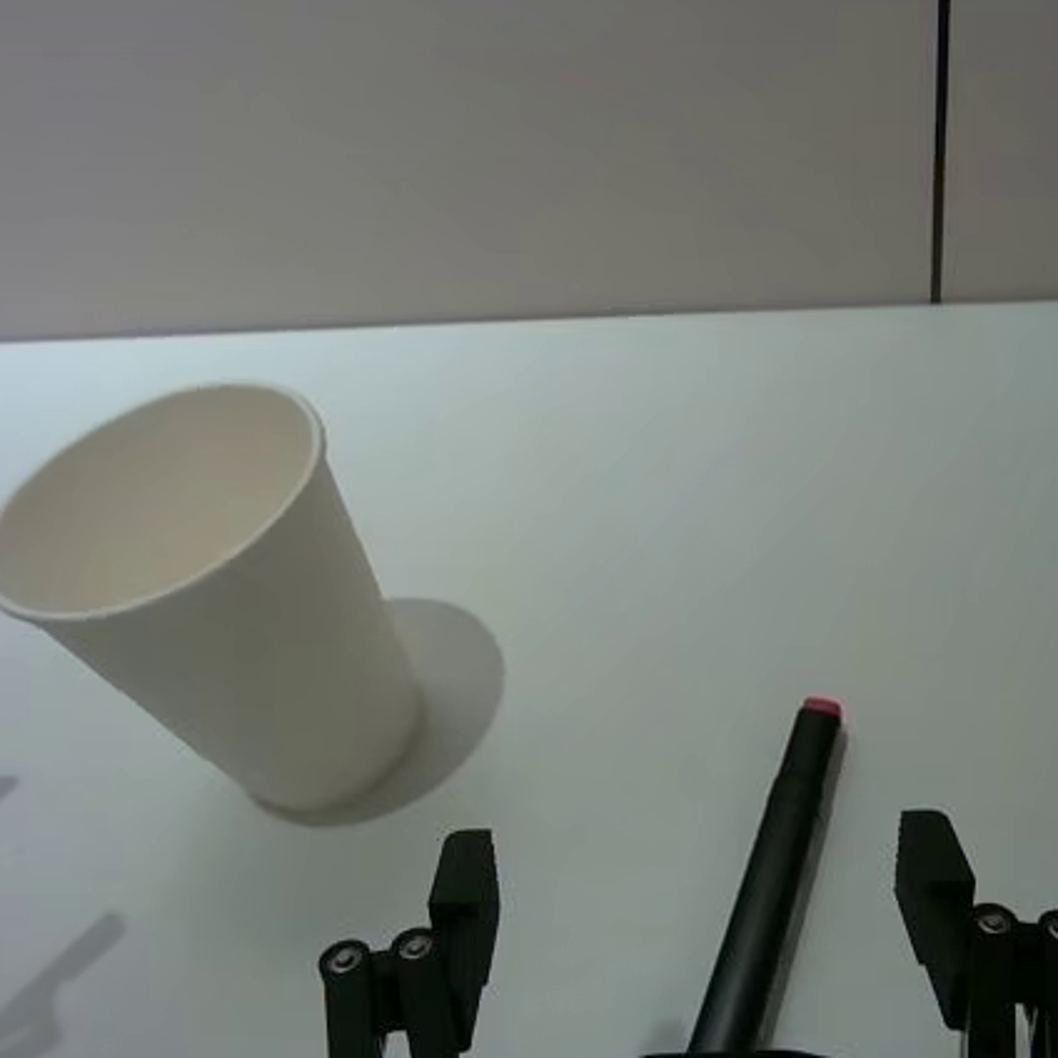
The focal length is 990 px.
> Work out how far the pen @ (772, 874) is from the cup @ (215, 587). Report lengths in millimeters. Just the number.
160
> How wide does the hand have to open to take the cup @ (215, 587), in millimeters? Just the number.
82
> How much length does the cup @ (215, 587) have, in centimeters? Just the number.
13.0
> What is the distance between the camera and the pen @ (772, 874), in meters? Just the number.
0.266
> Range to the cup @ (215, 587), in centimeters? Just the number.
23.4
